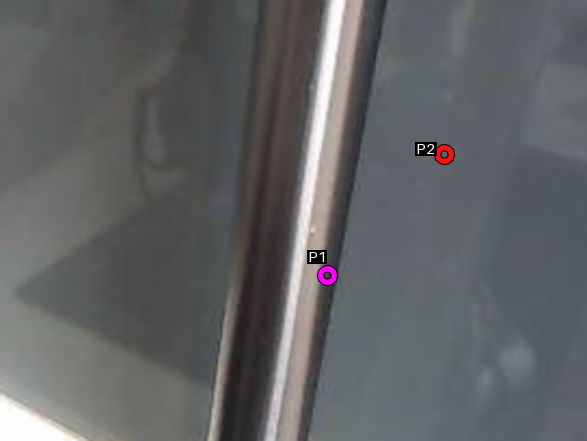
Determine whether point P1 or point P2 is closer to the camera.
point P1
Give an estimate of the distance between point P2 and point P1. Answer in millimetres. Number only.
70
